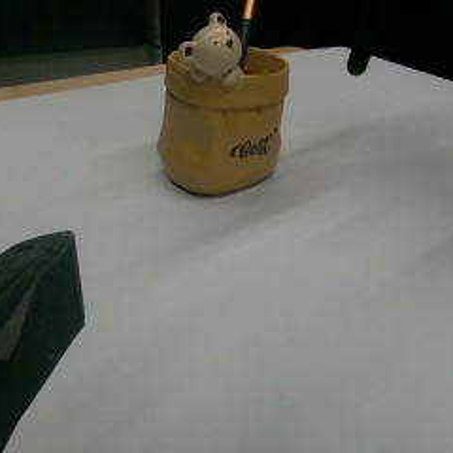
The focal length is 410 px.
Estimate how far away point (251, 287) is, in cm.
20.8
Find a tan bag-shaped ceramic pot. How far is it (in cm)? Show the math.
Position in the image: (219, 127)
Edges: (165, 114), (280, 126)
Size in pixels = sqrt((280 - 165)^2 + (126 - 114)^2) = 116 px
True size: about 7.4 cm
Distance = focal length * true size / size in pixels = 410 * 7.4 / 116 = 26.2 cm
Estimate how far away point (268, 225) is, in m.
0.25
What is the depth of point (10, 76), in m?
1.50
